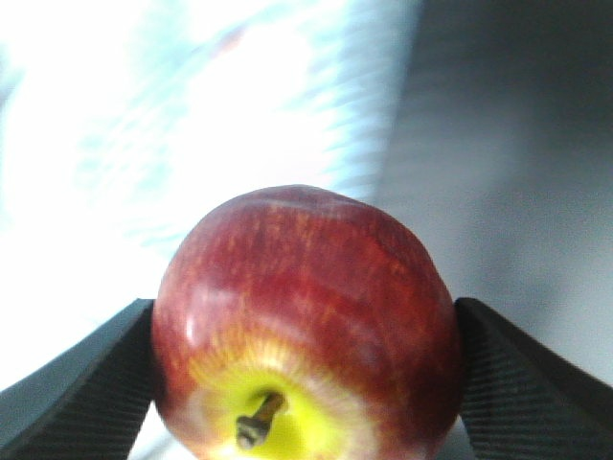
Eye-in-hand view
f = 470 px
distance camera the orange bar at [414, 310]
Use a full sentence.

No orange bar in view, so I can't say.

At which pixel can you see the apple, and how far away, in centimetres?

[306, 321], 8.1 centimetres

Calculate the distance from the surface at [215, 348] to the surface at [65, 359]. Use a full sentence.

The distance of the surface at [215, 348] from the surface at [65, 359] is about 2.8 centimetres.

